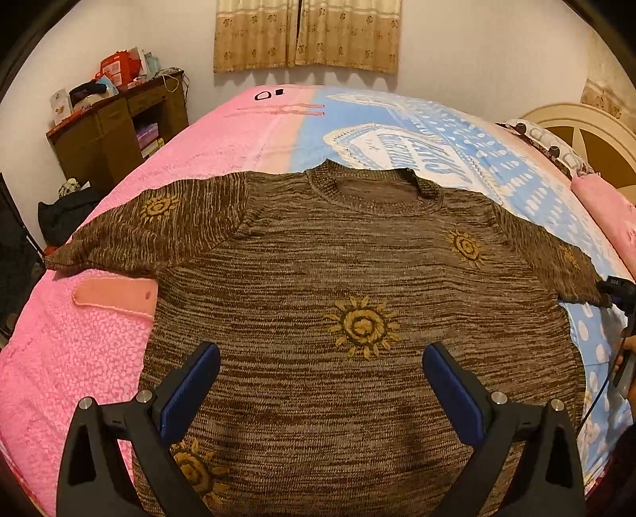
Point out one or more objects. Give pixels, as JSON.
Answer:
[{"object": "cover", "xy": [80, 358]}]

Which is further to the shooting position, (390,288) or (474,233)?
(474,233)

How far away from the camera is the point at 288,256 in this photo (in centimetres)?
21.7

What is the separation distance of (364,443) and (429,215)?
9.91 inches

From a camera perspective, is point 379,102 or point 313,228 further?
point 379,102

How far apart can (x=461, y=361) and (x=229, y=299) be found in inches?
7.52

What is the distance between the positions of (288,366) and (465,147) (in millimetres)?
605

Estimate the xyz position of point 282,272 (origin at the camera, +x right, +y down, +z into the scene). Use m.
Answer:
(-0.031, -0.001, 0.205)

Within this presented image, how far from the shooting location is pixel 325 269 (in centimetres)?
21.0

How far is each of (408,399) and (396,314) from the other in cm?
6.8

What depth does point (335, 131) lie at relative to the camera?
41.8 centimetres

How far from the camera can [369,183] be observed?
0.999 feet

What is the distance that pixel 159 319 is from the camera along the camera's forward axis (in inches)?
6.50

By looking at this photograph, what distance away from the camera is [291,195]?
0.906 ft

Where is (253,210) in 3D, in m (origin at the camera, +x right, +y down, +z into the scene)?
(-0.071, -0.068, 0.250)

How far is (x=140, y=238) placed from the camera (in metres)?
0.199

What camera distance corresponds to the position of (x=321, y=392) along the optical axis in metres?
0.146

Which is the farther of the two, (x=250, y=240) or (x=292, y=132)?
(x=292, y=132)
